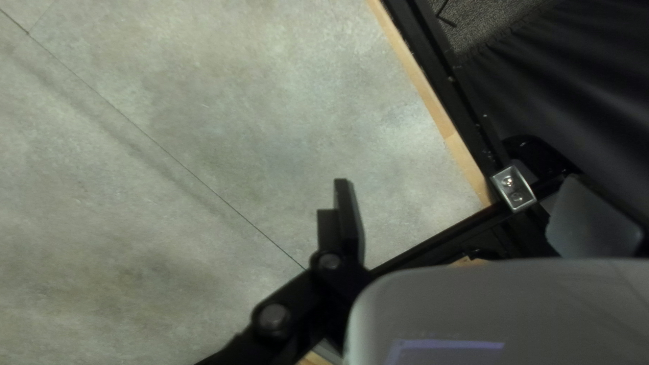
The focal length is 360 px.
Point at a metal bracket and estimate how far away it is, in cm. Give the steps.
Location: (512, 187)
Opposite edges: (501, 170), (525, 207)
Span in the image = sqrt((525 - 501)^2 + (207 - 170)^2) = 44 px
Physical span ≈ 3.4 cm
Distance = focal length * physical span / span in the image = 360 * 3.4 / 44 = 27.8 cm
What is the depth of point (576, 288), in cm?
7.5
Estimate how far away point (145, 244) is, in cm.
30.6
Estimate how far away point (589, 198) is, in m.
0.13
